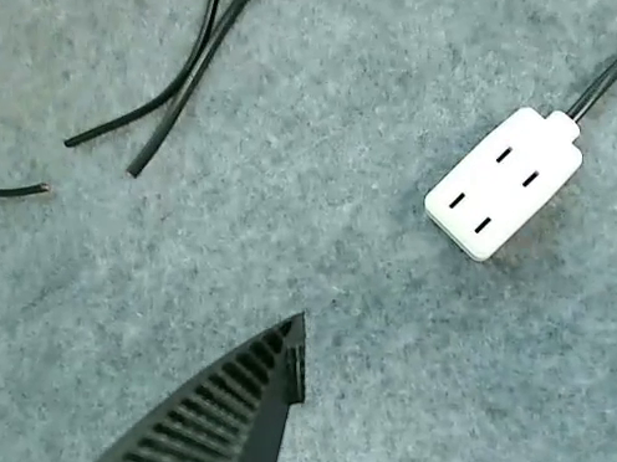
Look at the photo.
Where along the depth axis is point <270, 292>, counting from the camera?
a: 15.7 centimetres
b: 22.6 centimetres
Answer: b
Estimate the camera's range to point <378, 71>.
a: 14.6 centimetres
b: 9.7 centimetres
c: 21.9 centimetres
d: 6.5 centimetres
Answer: c
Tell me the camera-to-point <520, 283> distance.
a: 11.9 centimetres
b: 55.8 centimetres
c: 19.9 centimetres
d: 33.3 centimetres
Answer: c
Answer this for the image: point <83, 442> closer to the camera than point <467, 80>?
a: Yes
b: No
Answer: b
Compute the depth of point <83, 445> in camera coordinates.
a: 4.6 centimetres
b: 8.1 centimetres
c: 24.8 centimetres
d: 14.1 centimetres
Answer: c
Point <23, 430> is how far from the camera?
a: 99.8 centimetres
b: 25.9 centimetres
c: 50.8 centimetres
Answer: b
